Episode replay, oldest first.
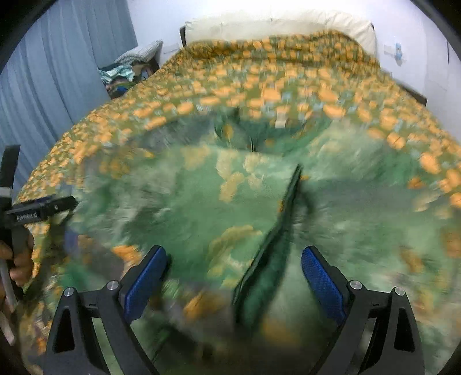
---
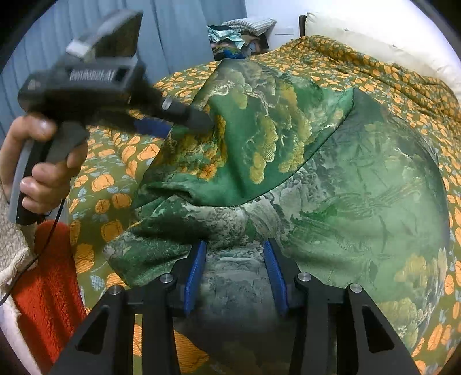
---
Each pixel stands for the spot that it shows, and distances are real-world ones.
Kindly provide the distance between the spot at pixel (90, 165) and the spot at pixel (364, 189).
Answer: 46.1 centimetres
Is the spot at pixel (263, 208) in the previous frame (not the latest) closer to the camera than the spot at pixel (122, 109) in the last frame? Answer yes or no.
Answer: no
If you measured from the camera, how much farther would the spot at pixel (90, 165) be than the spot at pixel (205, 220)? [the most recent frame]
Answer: 17.9 centimetres
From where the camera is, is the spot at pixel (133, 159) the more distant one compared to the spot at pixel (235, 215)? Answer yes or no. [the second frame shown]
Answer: yes
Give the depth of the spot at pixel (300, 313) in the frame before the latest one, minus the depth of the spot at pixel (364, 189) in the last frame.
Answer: -3.5 centimetres
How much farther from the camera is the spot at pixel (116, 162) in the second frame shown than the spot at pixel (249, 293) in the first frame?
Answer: 19.2 centimetres
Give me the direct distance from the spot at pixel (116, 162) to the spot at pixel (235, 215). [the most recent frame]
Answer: 29.9 centimetres
